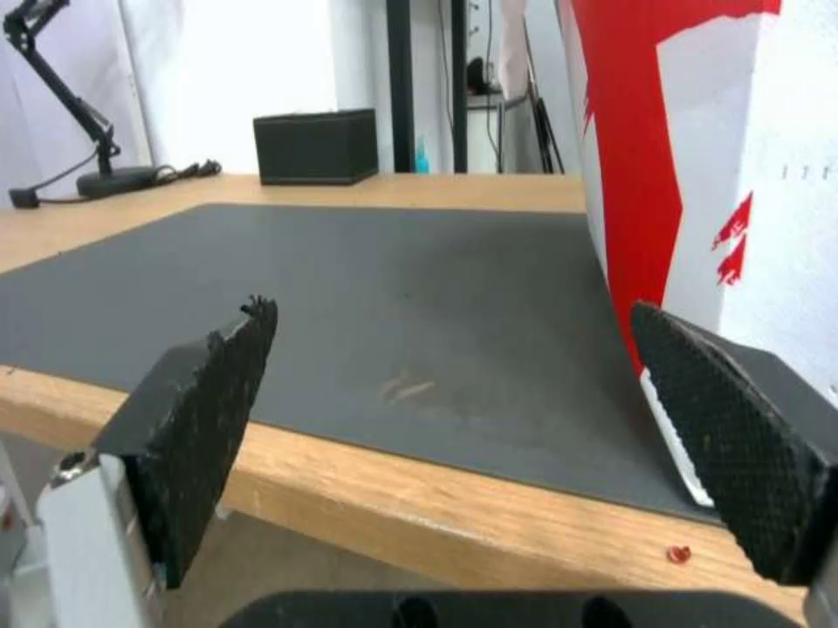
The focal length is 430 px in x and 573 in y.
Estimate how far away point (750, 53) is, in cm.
13.7
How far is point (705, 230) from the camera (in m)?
0.156
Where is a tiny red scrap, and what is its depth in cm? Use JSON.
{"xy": [679, 555], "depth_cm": 16.2}
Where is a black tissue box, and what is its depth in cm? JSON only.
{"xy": [319, 149], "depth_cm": 77.2}
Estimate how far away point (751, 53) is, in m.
0.137
